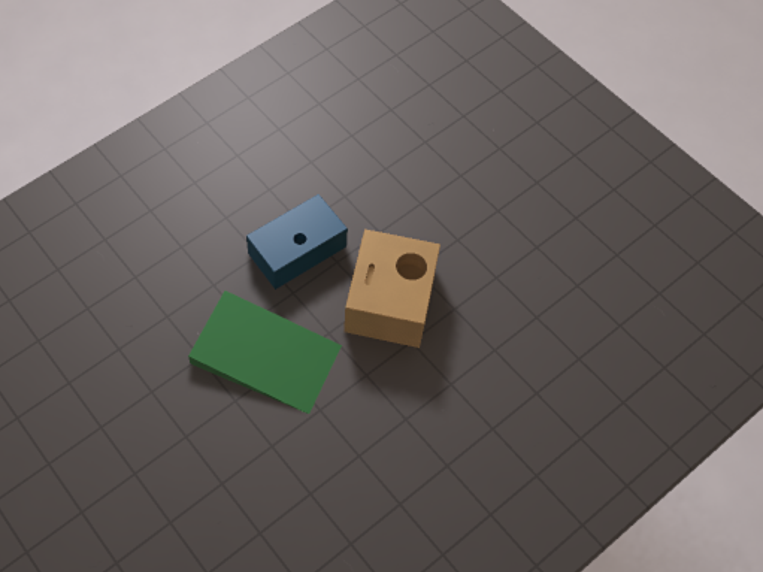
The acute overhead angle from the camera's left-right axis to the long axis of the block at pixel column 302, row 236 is 36°.
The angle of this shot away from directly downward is 29°.
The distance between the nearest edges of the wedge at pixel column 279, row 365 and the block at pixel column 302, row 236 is 1 inch.
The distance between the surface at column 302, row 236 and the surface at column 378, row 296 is 3 inches.
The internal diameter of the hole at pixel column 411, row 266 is 1 inch.
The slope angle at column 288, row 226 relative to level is 1°.
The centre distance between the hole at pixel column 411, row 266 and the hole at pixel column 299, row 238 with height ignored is 3 inches.
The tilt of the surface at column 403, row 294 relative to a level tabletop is 0°.
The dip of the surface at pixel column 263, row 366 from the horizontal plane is 8°.
